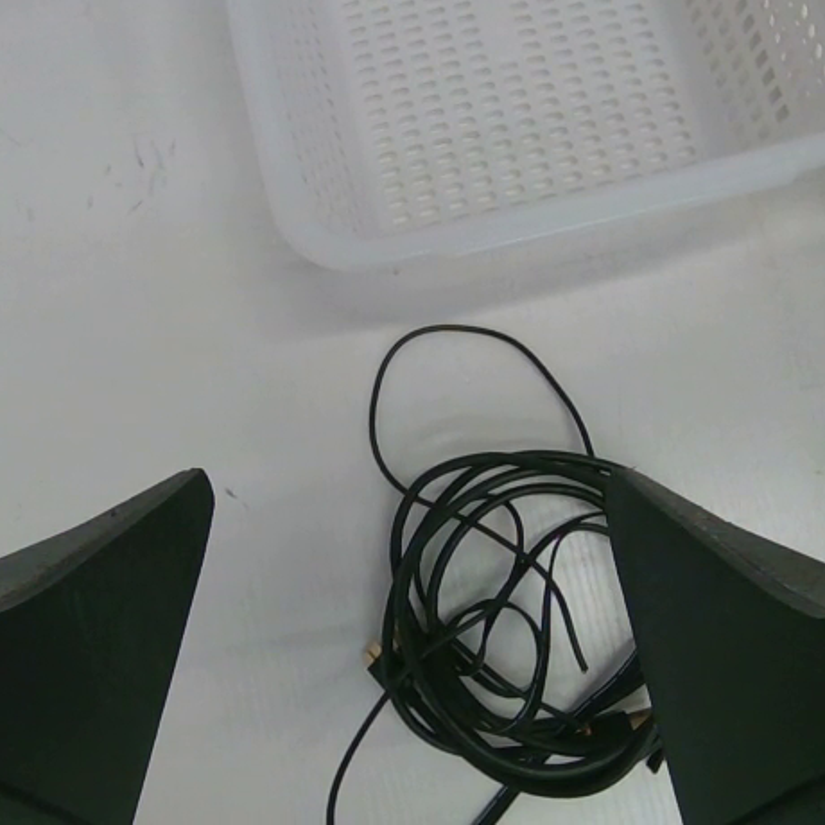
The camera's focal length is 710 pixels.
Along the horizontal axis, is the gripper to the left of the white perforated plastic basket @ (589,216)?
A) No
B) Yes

B

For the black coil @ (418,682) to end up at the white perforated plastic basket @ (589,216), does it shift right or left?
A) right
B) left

A

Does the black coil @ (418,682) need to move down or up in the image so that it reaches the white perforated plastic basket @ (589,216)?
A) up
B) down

A

